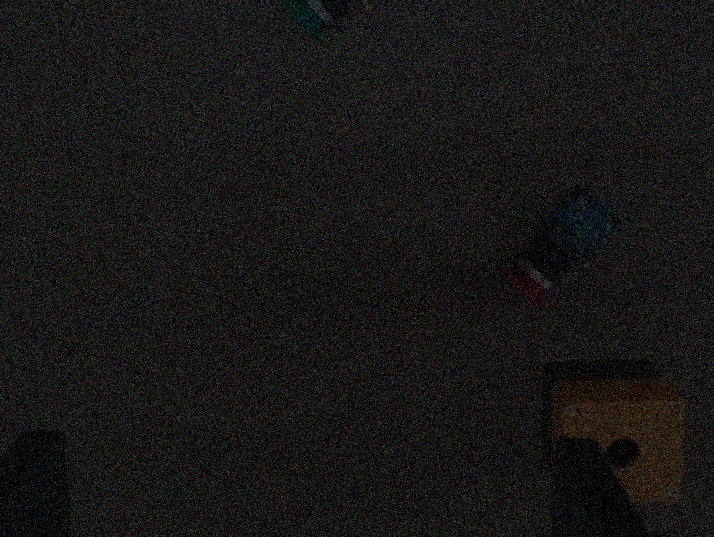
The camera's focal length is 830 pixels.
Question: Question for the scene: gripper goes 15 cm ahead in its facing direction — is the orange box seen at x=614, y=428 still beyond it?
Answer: yep

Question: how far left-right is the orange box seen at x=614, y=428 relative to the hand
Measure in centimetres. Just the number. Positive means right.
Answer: 16.8

